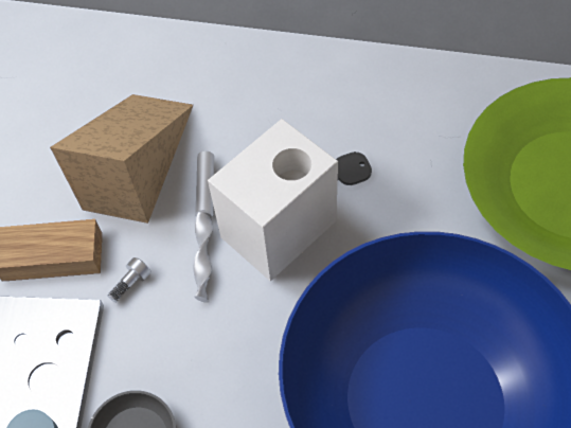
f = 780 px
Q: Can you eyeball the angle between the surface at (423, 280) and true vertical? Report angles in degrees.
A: 41
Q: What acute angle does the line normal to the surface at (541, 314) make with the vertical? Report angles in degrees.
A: 65
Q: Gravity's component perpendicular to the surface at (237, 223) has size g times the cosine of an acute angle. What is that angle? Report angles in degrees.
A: 90
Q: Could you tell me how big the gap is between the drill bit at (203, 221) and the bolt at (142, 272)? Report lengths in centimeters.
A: 2.7
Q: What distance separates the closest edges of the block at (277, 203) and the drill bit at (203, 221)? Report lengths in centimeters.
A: 0.5
